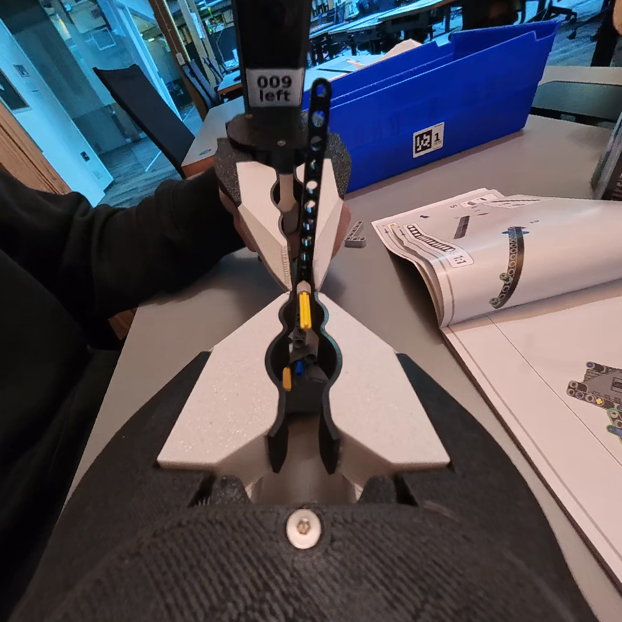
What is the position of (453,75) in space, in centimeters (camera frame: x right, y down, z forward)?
(16.0, -26.4, 34.9)

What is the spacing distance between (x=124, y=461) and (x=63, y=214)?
374 millimetres

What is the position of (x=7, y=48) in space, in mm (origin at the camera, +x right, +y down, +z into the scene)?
(-3542, -3055, 3491)

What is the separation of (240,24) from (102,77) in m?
1.170

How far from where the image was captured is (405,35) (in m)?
3.366

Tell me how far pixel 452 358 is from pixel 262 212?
151 millimetres

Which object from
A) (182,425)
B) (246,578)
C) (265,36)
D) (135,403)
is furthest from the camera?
(135,403)

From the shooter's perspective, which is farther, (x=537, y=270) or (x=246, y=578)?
(x=537, y=270)

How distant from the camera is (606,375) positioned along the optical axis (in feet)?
0.529

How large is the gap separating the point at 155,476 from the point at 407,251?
25.1 centimetres

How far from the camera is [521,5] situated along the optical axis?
9.110 feet

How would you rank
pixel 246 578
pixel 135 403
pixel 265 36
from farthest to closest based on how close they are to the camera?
pixel 135 403
pixel 265 36
pixel 246 578

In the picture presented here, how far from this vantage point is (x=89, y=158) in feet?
14.037

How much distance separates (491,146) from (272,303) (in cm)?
43.7

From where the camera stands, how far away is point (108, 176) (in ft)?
15.046

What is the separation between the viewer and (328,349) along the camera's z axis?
10.1 centimetres

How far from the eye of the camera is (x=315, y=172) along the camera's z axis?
12.4 cm

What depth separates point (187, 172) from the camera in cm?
75.1

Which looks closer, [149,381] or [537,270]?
[537,270]

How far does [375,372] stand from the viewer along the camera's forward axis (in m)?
0.087

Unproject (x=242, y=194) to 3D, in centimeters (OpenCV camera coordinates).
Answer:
(-4.2, -7.0, 18.1)

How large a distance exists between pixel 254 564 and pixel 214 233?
31.3cm
